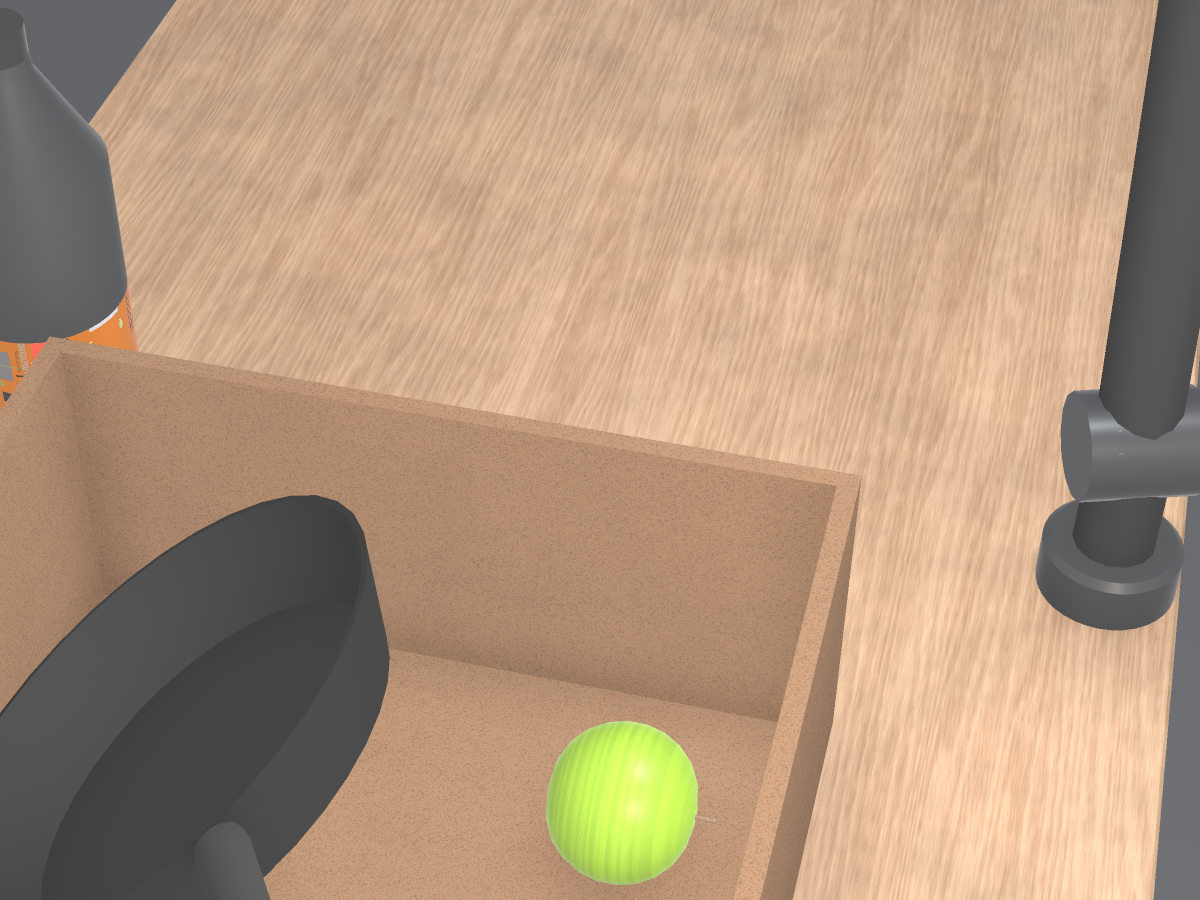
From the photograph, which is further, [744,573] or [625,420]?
[625,420]

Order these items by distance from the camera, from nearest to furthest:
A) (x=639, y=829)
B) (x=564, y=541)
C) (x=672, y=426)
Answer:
(x=639, y=829) → (x=564, y=541) → (x=672, y=426)

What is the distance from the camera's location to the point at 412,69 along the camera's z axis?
164.1cm

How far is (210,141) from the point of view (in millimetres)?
1574

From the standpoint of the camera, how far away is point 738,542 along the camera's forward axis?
1.120m

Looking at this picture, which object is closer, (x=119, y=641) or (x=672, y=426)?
(x=119, y=641)

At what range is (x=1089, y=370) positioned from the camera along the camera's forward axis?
4.622ft

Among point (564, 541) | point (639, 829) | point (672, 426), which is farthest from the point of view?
point (672, 426)

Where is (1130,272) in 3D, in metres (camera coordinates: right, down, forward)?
(0.254, -0.085, 1.134)

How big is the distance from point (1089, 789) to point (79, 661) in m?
0.493

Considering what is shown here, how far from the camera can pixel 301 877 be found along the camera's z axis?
3.677 ft

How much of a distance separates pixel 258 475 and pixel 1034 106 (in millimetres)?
691

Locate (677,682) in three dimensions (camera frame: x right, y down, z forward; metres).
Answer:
(0.039, 0.117, 1.195)

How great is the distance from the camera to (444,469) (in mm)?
1135

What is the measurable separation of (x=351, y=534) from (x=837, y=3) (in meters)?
0.841

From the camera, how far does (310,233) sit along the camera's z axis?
150.0 centimetres

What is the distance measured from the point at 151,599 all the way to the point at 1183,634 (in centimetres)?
139.1

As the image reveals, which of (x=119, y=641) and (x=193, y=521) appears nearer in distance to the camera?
(x=119, y=641)

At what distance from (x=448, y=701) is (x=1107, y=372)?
370 millimetres

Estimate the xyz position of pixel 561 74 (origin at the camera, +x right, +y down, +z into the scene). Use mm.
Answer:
(-27, -260, 1638)

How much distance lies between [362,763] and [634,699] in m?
0.142

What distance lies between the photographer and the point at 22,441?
1.119 m

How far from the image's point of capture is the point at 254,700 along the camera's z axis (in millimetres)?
1027
